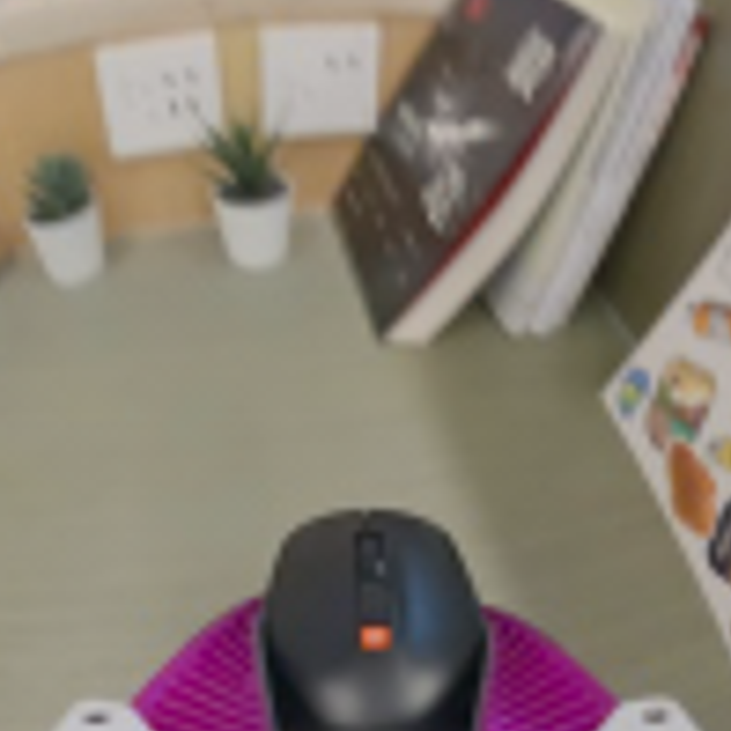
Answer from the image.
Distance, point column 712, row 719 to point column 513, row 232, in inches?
Approx. 12 inches
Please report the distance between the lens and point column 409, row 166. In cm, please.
Approx. 44 centimeters
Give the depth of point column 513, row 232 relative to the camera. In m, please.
Approx. 0.38 meters
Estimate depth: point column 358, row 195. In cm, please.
Approx. 50 centimeters
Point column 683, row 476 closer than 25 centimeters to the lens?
No
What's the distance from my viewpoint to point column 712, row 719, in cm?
Approx. 25 centimeters
